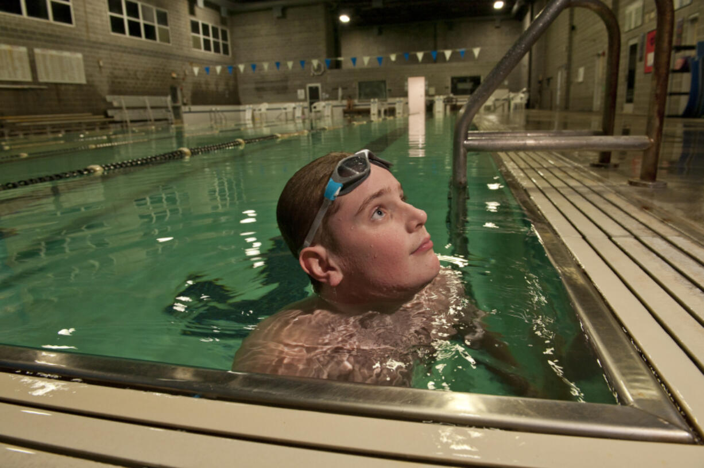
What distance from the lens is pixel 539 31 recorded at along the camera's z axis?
3008mm

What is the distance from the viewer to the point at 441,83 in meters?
29.8

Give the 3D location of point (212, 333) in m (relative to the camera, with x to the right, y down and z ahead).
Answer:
(-0.52, 0.37, 1.79)

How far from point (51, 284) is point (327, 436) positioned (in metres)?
2.06

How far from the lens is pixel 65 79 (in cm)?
1791

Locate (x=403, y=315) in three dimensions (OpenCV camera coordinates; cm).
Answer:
(17, 27, 161)

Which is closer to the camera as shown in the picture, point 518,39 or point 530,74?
point 518,39

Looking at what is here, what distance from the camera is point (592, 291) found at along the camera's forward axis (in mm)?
1528

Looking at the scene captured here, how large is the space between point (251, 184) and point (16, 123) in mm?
14666

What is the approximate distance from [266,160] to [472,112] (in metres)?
4.04

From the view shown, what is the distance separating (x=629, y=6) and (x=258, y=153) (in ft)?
40.9

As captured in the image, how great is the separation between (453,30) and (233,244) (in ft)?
105

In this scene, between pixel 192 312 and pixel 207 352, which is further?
pixel 192 312

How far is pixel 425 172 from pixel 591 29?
16.5 meters

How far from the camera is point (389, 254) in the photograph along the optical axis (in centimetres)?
133

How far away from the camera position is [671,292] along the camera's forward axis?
1.45 m

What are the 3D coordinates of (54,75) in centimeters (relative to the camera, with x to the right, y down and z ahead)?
(-1083, -576, 1745)

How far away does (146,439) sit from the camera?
2.55 feet

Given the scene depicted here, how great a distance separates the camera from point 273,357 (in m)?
1.37

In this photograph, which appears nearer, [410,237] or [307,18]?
[410,237]

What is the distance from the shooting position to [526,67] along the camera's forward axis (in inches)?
1307

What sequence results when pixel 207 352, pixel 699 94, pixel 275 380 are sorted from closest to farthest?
pixel 275 380 → pixel 207 352 → pixel 699 94

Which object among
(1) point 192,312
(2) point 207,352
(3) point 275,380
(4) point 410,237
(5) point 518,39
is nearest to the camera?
(3) point 275,380
